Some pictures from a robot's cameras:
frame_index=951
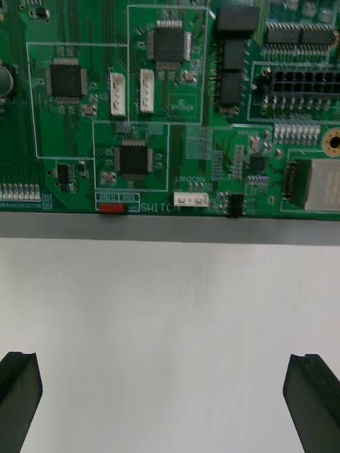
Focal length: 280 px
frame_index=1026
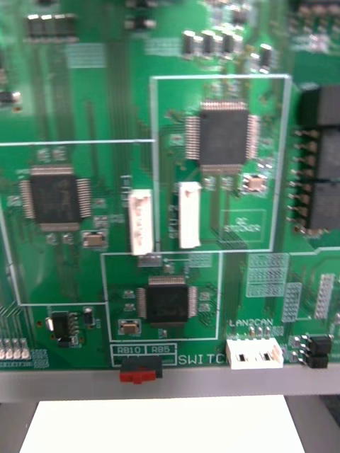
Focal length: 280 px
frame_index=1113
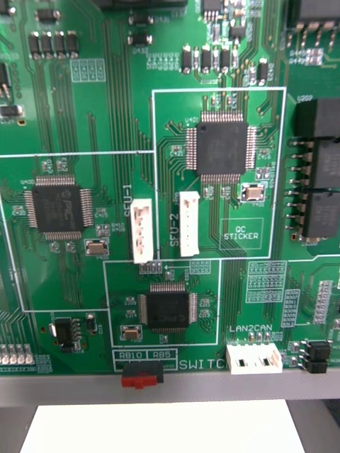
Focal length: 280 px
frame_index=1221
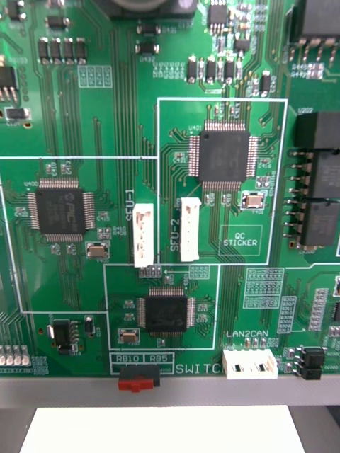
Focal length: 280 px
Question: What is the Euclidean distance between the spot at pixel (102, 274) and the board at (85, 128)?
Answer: 3.2 cm.

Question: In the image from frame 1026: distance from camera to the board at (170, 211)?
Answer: 5.8 cm.

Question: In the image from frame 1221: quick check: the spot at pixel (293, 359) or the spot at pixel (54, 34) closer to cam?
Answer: The spot at pixel (54, 34).

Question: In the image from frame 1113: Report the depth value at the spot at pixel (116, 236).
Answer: 6.0 cm.

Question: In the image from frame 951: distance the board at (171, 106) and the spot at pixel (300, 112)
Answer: 4.4 cm.

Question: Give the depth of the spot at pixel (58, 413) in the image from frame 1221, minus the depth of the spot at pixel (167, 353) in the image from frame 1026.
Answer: 17.9 cm.

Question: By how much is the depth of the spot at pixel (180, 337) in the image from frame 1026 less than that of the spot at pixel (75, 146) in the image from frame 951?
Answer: 2.9 cm.

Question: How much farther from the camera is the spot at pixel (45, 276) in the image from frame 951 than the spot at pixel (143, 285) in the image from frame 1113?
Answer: 20.8 cm.

